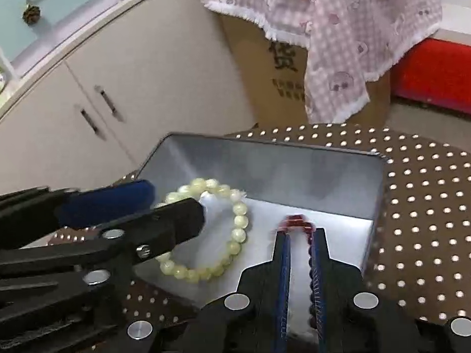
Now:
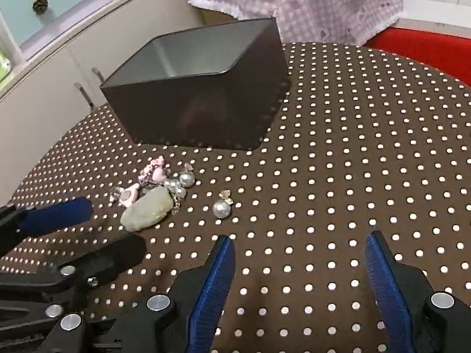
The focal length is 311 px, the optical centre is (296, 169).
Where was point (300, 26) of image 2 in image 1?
[339, 44]
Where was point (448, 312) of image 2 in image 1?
on the gripper
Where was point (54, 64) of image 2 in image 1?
[51, 84]
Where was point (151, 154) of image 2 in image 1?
hidden
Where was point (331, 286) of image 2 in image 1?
out of view
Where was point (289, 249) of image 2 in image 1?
out of view
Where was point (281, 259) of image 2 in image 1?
out of view
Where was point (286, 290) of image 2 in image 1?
out of view
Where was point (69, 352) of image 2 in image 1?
on the gripper
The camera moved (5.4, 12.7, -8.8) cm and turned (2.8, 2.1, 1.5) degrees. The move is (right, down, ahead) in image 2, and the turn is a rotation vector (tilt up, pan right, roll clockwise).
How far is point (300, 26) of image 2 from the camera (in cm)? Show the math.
Match in image 1: (339, 44)
Lens distortion: too large to triangulate
Depth by eye ≈ 77.5 cm
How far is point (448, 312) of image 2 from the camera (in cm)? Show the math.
Match in image 1: it moves with the camera, so can't triangulate
Depth by eye ≈ 6.8 cm
